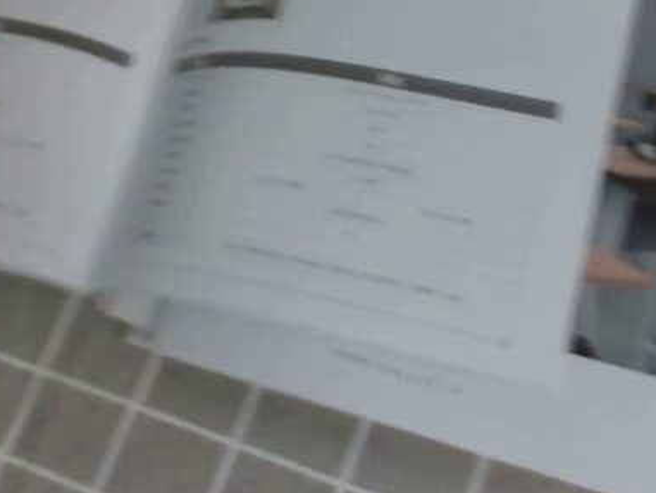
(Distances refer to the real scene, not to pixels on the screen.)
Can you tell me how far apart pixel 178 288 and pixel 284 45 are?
11.6 cm

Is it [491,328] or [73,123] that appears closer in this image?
[491,328]

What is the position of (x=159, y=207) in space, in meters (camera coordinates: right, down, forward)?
(-0.072, -0.016, 0.453)

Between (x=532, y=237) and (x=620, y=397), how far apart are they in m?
0.070

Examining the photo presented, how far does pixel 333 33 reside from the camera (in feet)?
1.485

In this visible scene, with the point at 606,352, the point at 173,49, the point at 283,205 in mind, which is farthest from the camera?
the point at 173,49

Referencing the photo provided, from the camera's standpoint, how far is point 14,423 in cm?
44.7

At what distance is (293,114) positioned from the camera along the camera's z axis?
0.442 meters

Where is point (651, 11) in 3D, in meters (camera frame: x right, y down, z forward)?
(0.131, -0.095, 0.428)

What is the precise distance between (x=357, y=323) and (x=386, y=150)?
7.3 centimetres

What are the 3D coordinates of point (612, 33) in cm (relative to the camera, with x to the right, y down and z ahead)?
(11.5, -8.5, 42.6)

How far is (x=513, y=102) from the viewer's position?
42.1 cm

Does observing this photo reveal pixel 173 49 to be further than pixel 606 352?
Yes

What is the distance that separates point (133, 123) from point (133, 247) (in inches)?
2.47

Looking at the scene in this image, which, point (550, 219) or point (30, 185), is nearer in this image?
point (550, 219)

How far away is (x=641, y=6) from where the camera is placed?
1.410 feet

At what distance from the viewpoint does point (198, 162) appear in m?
0.451

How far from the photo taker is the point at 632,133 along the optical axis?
0.408 m

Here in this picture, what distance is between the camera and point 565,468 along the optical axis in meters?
0.364

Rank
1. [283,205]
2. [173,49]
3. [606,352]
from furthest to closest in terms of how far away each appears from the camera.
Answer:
[173,49]
[283,205]
[606,352]

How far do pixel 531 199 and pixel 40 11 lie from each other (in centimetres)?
24.9

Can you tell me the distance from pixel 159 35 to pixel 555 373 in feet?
0.807

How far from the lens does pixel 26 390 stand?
0.452 metres
